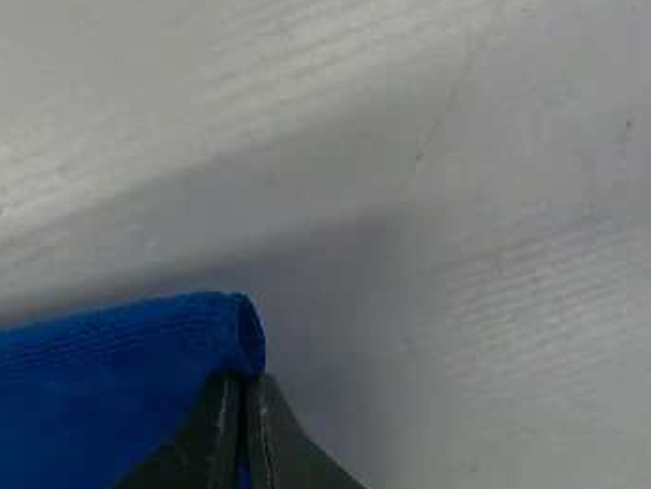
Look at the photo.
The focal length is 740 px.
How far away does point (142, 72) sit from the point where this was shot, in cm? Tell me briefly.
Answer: The z-distance from the camera to point (142, 72) is 18.7 centimeters.
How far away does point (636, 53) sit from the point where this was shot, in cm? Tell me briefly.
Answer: The z-distance from the camera to point (636, 53) is 18.0 centimeters.
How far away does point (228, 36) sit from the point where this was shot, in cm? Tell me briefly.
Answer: The z-distance from the camera to point (228, 36) is 18.4 centimeters.
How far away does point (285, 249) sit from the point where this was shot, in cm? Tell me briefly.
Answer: The z-distance from the camera to point (285, 249) is 19.3 centimeters.
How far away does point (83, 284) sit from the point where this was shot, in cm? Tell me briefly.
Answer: The z-distance from the camera to point (83, 284) is 19.8 centimeters.
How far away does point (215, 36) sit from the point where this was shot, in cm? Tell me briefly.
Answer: The z-distance from the camera to point (215, 36) is 18.4 centimeters.
